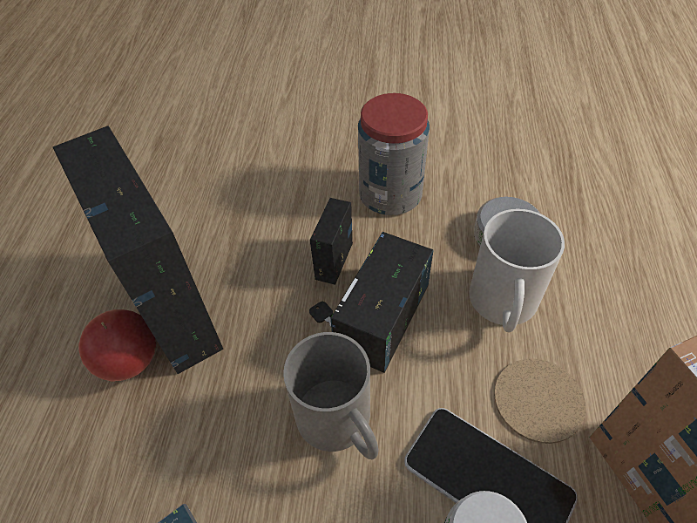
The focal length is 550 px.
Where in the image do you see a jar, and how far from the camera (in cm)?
[392,152], 66.7 cm

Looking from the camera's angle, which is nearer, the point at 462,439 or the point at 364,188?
the point at 462,439

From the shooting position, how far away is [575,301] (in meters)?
0.671

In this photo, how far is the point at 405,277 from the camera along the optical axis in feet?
1.997

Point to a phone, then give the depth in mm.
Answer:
(485, 466), 547 mm

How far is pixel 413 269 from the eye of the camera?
61.5 centimetres

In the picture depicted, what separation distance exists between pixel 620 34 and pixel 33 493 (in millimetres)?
1140

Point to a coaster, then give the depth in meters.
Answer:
(539, 401), 0.591 meters

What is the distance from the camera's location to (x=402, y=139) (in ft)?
2.151

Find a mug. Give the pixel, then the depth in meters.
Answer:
(504, 278), 0.588 meters

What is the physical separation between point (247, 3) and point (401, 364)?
2.804ft

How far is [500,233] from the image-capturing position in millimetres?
641

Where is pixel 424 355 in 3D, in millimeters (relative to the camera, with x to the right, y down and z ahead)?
(87, 107, 633)

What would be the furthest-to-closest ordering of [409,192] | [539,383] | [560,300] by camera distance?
[409,192]
[560,300]
[539,383]

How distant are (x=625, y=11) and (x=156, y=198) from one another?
3.072 ft

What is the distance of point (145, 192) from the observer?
506 mm

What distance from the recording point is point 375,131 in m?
0.656

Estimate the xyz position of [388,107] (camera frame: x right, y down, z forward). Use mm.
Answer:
(49, -189, 681)

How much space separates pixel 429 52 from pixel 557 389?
2.154 ft

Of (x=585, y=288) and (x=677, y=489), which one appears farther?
(x=585, y=288)

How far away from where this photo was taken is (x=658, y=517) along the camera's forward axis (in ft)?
1.651
